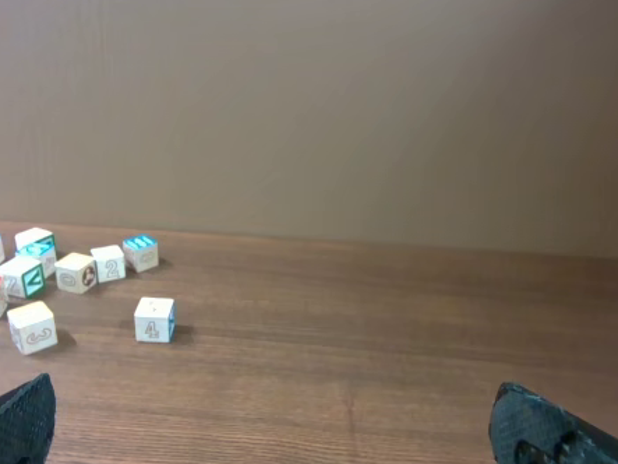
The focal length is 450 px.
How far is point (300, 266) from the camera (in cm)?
56.6
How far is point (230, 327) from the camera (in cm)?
44.0
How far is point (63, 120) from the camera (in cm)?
58.0
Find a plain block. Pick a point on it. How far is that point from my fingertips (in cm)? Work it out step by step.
Where the fingertips would meet: at (272, 404), depth: about 9.5 cm
Plain block: at (108, 255), depth: about 49.7 cm
Forward = object depth - fingertip depth = 49.7 - 9.5 = 40.2 cm
Right of the fingertips: about -18.2 cm
Down from the fingertips: about -1.6 cm
Straight-line distance = sqrt(forward^2 + right^2 + down^2) = sqrt(40.2^2 + (-18.2)^2 + (-1.6)^2) = 44.2 cm
